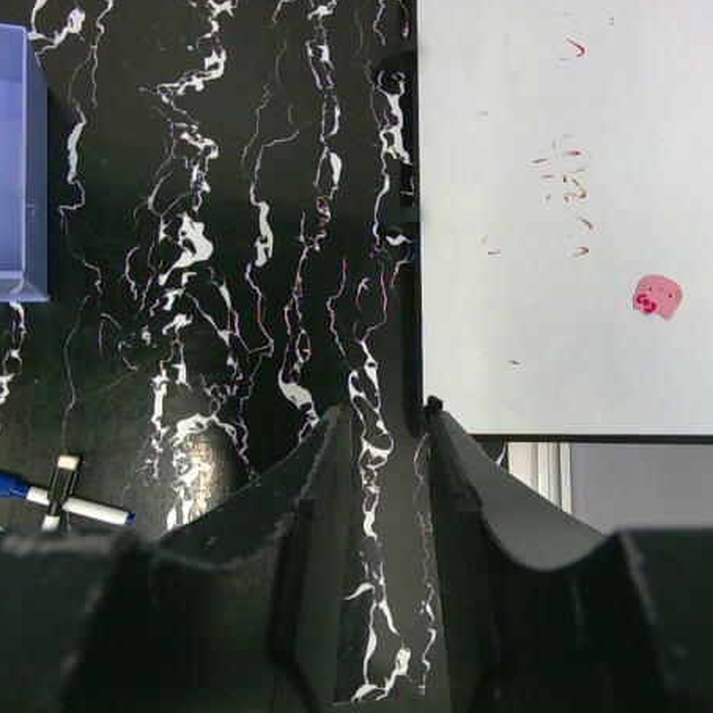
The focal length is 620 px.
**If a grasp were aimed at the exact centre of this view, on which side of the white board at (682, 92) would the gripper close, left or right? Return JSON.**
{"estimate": "left"}

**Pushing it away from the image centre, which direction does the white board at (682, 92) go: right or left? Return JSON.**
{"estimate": "right"}

